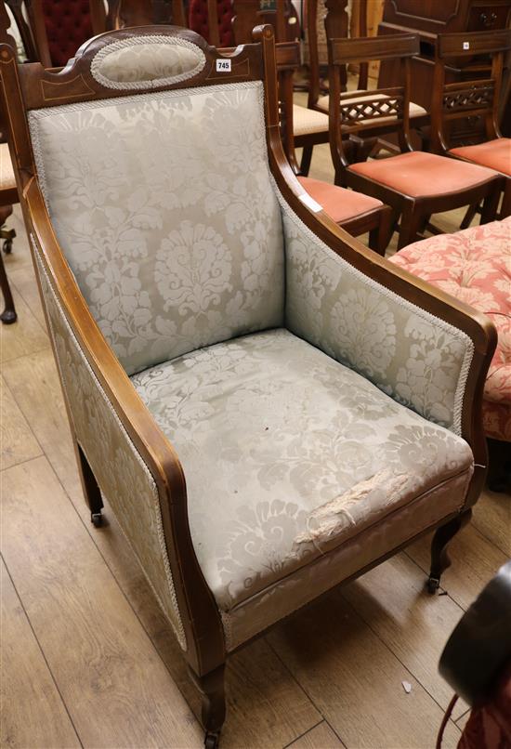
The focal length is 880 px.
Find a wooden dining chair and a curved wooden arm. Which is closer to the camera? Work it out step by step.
Wooden dining chair: pixel (407, 167), depth: about 237.6 cm
Curved wooden arm: pixel (145, 445), depth: about 105.4 cm
Compare the depths: 105.4 < 237.6
Closer to the camera: curved wooden arm
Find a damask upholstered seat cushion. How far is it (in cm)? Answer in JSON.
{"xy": [288, 456], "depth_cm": 127.3}
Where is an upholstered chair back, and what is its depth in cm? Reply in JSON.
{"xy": [165, 203], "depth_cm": 139.7}
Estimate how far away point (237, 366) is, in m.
1.462
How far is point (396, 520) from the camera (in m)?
1.286
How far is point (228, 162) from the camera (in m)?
1.448
